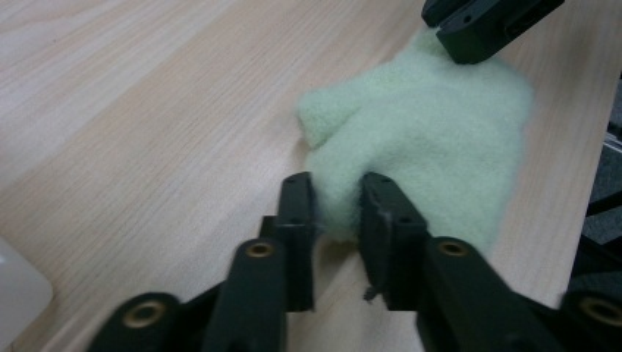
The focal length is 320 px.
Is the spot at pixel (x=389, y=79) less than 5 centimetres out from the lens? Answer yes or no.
No

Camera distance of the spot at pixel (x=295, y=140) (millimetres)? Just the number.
133

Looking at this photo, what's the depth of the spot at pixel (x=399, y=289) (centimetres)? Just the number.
7.3

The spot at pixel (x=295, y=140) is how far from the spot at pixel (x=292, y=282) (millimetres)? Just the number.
72

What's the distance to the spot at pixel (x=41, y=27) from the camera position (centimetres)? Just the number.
14.7

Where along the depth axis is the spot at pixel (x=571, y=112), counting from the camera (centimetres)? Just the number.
15.0

